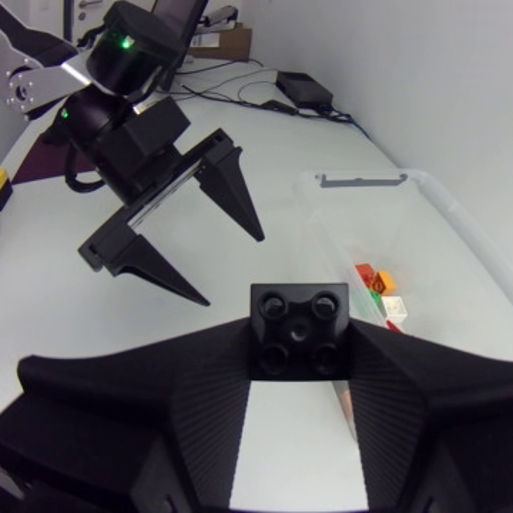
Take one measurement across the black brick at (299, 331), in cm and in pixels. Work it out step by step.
Real size ~ 3.0 cm
Edge pixels: (299, 284), (300, 380)
Size in pixels = sqrt((300 - 299)**2 + (380 - 284)**2) = 96 px
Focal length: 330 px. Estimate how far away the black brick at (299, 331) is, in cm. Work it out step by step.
Distance = focal length * real size / size in pixels = 330 * 3.0 / 96 = 10.3 cm
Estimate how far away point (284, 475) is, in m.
0.262
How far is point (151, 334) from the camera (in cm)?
34.5
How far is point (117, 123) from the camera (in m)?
0.200
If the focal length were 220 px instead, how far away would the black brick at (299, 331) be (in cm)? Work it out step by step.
Distance = focal length * real size / size in pixels = 220 * 3.0 / 96 = 6.9 cm
